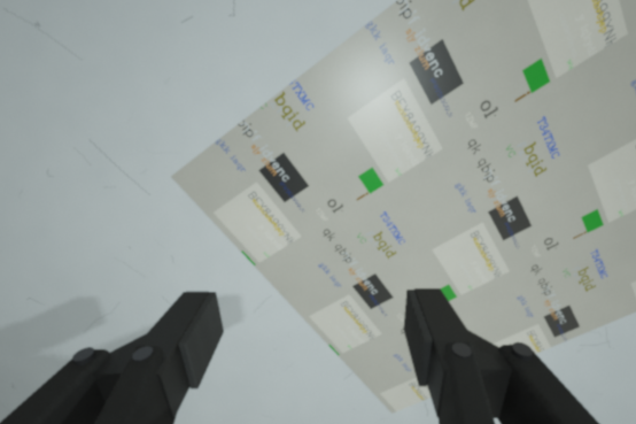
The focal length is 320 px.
> how much further does the gripper need to advance to be level with pixel (463, 314)
60 mm
> Are my finger tips less than 41 mm off from pixel (171, 186)? Write 1 for yes and 0 for no.
0
> Lateral offset, tool tip to the sheet of paper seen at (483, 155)?
76 mm to the right
> Guess how far the sheet of paper is from the lens.
148 mm
